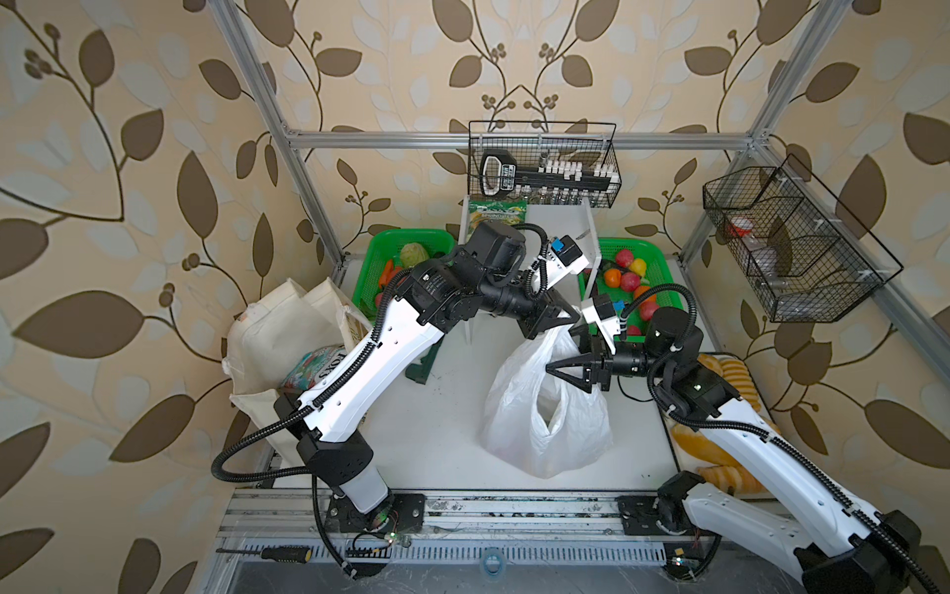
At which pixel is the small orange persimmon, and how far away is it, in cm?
(613, 277), 110.3 cm
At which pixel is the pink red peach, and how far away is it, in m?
(631, 282), 1.082 m
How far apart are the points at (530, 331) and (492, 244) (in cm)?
14.5
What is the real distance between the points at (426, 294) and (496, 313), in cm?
12.5
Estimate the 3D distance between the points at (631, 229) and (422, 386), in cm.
80.1
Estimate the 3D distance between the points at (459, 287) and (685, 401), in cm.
36.7
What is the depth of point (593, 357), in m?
0.556
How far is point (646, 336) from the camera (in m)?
0.554
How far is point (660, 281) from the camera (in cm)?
106.8
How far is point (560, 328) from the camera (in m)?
0.579
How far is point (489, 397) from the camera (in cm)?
78.4
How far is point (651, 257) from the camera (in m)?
1.127
